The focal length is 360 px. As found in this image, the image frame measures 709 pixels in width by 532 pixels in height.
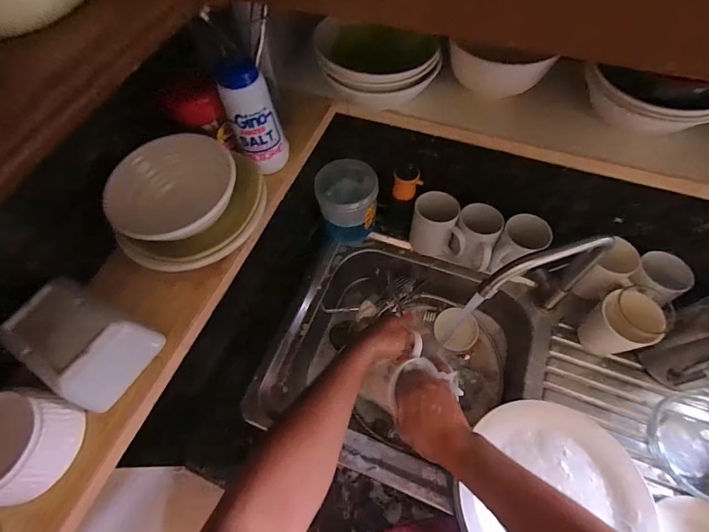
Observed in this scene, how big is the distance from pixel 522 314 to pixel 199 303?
567 mm

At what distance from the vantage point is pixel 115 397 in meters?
0.25

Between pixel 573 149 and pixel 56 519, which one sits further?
pixel 573 149

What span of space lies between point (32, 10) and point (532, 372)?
2.232 feet

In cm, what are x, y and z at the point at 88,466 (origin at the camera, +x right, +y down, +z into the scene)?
(-17.7, 13.3, 23.7)

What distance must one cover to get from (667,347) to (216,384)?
0.70 metres

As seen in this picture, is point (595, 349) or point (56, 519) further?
point (595, 349)

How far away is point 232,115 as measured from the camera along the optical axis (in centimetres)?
28.8

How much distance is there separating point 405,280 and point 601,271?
0.34 metres

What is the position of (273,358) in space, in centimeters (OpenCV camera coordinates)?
(-14.1, 16.1, 61.4)

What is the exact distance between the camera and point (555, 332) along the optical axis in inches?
24.64

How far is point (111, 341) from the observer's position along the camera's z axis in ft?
0.79

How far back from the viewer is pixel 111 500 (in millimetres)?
454

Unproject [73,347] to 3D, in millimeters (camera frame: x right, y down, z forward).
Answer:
(-182, 53, 230)

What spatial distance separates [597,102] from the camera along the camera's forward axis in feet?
1.15

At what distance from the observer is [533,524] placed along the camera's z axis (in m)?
0.33

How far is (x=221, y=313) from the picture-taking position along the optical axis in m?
0.57

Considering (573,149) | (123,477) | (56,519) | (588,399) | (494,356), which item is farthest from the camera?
(494,356)

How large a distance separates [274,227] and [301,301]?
146 mm

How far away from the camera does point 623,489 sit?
469 millimetres

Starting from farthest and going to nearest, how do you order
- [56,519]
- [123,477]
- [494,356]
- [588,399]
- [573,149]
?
1. [494,356]
2. [588,399]
3. [123,477]
4. [573,149]
5. [56,519]

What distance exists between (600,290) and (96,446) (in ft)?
2.23

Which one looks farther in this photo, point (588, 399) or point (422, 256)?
point (422, 256)
